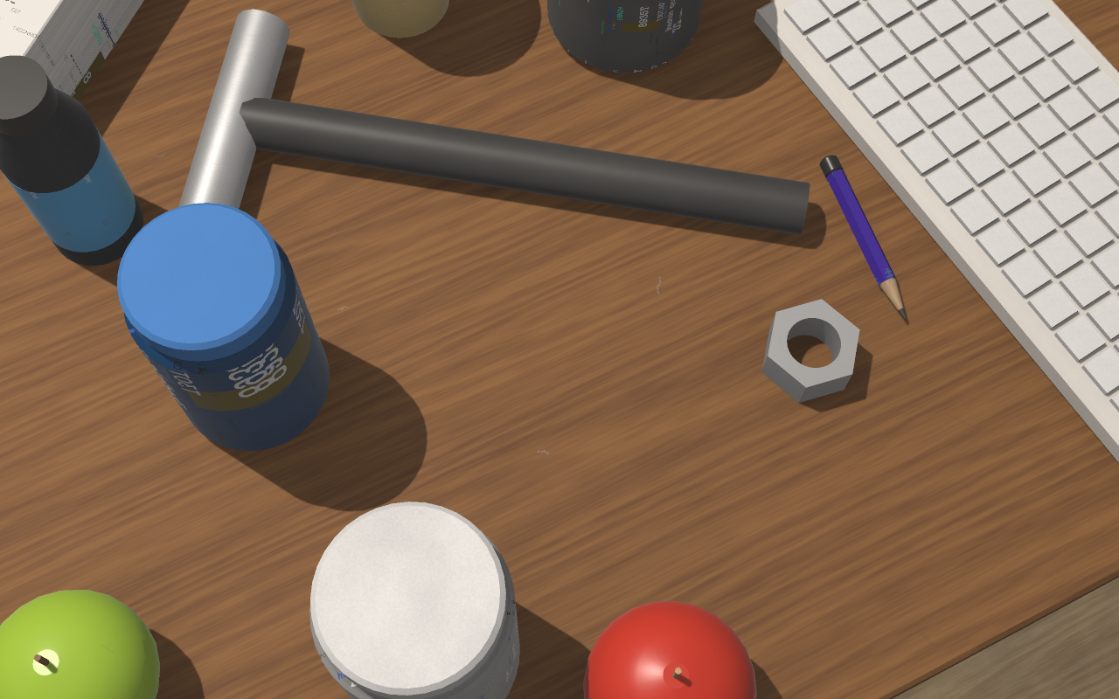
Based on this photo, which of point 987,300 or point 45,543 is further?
point 987,300

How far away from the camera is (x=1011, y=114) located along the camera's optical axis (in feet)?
2.284

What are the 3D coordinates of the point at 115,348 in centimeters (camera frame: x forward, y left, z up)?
(66.5, 20.6, 0.1)

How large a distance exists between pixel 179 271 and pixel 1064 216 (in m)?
0.405

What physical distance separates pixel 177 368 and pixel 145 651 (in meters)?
0.116

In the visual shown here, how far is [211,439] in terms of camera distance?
0.639 metres

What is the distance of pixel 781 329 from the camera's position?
64.9 centimetres

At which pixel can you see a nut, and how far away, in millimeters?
[822,328], 659 millimeters

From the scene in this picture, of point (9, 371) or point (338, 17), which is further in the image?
point (338, 17)

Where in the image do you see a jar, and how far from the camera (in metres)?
(415,607), 0.504 metres

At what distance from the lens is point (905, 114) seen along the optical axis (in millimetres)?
695

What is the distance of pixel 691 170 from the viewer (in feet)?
2.212

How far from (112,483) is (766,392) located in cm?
29.8

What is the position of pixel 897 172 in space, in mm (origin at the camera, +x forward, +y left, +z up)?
(687, -162, 85)

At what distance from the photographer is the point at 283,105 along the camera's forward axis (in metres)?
0.687

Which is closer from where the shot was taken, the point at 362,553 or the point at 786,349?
the point at 362,553

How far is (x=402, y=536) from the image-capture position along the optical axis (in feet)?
1.685

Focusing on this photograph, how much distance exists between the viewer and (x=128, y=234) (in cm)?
67.5

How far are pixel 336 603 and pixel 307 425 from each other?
6.04 inches
